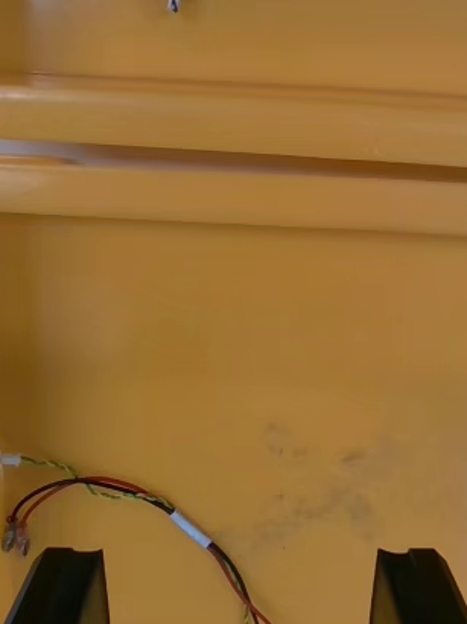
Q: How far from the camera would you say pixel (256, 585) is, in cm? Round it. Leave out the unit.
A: 30
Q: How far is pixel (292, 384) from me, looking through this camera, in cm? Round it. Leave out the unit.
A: 26
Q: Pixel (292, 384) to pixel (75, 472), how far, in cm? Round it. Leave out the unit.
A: 11
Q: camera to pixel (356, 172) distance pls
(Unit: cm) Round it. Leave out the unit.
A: 17
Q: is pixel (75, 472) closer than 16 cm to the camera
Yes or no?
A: No
